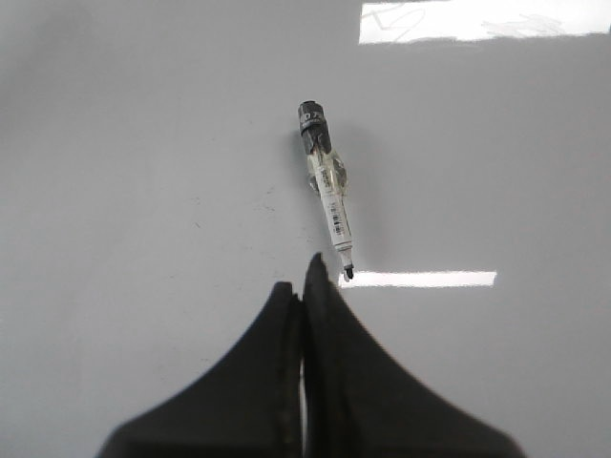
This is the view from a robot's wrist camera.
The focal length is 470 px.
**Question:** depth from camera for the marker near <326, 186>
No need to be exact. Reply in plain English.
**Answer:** That's 34 cm.

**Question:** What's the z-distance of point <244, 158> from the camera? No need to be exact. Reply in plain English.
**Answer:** Its depth is about 37 cm.

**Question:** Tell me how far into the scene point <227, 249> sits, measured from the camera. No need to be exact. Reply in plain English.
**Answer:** Maybe 36 cm.

